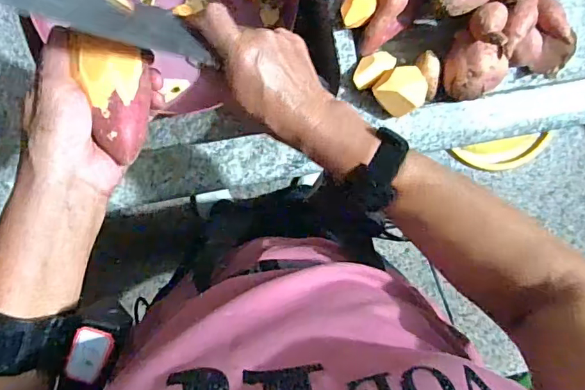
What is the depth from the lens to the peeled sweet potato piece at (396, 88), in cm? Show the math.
Edges: (379, 105), (424, 76)
True span across the view ≈ 6.4 cm
Span in the image = sqrt((424 - 379)^2 + (105 - 76)^2) = 54 px
Focal length ≈ 470 px
Distance from the camera = focal length * true span / span in the image = 470 * 6.4 / 54 = 55.7 cm
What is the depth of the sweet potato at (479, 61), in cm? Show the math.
Edges: (466, 29), (466, 100)
True span across the view ≈ 8.7 cm
Span in the image = 100 - 29 = 71 px
Distance from the camera = focal length * true span / span in the image = 470 * 8.7 / 71 = 57.6 cm
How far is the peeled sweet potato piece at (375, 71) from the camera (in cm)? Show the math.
Edges: (354, 87), (392, 55)
True span across the view ≈ 5.9 cm
Span in the image = sqrt((392 - 354)^2 + (87 - 55)^2) = 50 px
Distance from the camera = focal length * true span / span in the image = 470 * 5.9 / 50 = 55.5 cm
